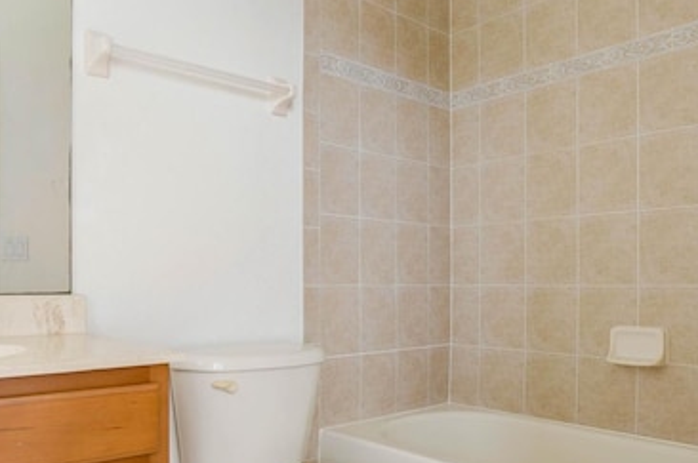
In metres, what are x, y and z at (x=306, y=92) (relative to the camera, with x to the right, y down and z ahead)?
(-0.16, -0.47, 2.09)

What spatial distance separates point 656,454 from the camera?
195 centimetres

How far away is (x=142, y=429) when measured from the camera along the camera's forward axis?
1.04m

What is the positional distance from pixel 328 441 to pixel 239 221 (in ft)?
2.62

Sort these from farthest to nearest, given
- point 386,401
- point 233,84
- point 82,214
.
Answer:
point 386,401 > point 233,84 > point 82,214

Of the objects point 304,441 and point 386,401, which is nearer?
point 304,441

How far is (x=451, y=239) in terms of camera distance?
8.54ft

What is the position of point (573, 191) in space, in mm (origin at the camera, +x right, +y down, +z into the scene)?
(778, -133, 2272)

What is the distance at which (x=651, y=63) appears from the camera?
2121 millimetres

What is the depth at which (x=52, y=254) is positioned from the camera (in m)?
1.44

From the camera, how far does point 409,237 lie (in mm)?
2400

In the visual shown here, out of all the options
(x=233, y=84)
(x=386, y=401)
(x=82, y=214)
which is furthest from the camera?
(x=386, y=401)

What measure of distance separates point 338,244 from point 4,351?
1204 mm

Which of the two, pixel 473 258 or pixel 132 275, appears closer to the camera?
pixel 132 275

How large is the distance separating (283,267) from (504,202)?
971 millimetres

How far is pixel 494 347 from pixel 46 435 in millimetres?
1849

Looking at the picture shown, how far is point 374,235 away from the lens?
7.42 ft

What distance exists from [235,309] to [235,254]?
17cm

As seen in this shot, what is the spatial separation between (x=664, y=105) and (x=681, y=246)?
0.45m

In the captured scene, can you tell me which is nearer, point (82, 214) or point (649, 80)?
point (82, 214)

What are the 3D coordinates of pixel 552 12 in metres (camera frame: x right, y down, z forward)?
(0.72, -0.79, 2.38)

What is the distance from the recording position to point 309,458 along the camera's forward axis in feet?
6.49

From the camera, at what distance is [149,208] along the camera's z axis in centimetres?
164
